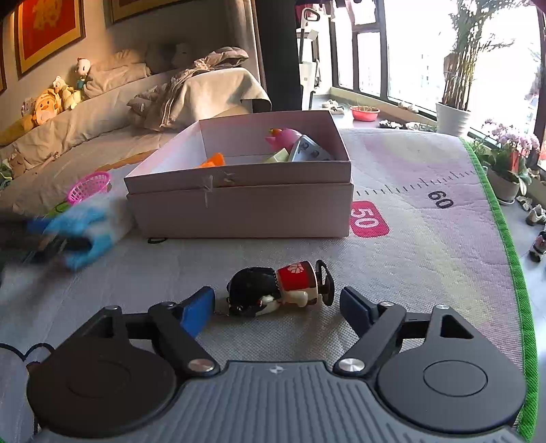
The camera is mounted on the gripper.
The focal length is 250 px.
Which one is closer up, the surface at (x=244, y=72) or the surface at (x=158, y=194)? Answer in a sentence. Between the surface at (x=244, y=72) and the surface at (x=158, y=194), the one that comes first in depth is the surface at (x=158, y=194).
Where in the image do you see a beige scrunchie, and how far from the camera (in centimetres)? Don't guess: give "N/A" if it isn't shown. N/A
